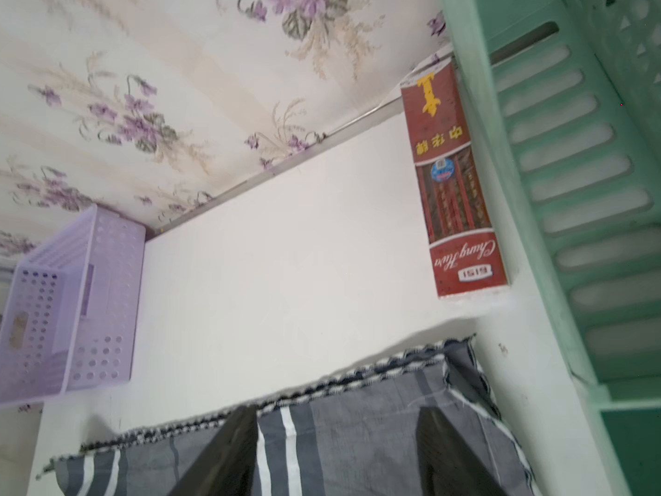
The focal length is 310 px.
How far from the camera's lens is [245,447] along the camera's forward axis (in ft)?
0.249

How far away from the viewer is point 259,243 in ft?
1.205

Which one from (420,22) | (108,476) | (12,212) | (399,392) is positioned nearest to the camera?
(399,392)

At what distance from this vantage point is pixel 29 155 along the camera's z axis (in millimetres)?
373

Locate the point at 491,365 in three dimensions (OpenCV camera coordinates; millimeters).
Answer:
(111, 76, 217)

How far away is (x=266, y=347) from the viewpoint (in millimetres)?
326

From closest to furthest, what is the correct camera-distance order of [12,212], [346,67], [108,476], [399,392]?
[399,392] → [346,67] → [108,476] → [12,212]

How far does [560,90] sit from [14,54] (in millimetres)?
454

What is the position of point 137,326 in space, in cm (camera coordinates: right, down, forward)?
(-29.0, 11.0, 46.7)

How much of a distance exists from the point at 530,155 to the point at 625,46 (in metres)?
0.073

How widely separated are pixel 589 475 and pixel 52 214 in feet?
2.228

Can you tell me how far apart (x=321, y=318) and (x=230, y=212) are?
0.198 metres

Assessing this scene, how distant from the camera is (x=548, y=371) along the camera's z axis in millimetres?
200

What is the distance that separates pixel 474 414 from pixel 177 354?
351mm

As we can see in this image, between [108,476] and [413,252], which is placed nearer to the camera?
[413,252]

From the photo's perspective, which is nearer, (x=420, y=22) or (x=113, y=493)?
(x=420, y=22)

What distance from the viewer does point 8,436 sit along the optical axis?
0.591 metres

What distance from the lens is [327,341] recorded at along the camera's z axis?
0.289 metres

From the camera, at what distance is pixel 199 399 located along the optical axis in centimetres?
36.0

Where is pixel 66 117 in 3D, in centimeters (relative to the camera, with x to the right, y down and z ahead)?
(-28.2, -13.0, 32.9)

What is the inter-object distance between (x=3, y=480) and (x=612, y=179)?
0.977 metres

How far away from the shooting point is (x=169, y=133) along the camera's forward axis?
0.357m
